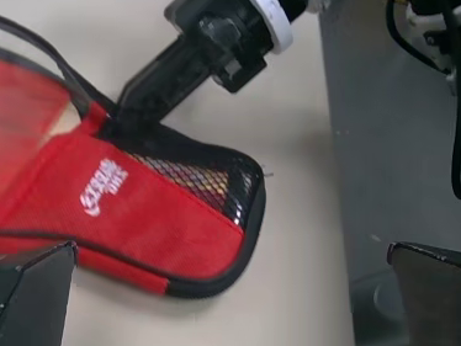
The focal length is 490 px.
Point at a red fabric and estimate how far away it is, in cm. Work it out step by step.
Pixel: (152, 221)
Endpoints: (20, 175), (242, 233)
Apparent size = sqrt((242 - 20)^2 + (233 - 175)^2) = 229 px
Real size: about 11.4 cm
Depth = focal length * real size / apparent size = 490 * 11.4 / 229 = 24.4 cm
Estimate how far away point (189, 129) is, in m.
0.322
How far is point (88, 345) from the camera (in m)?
0.206
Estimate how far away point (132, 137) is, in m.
0.281
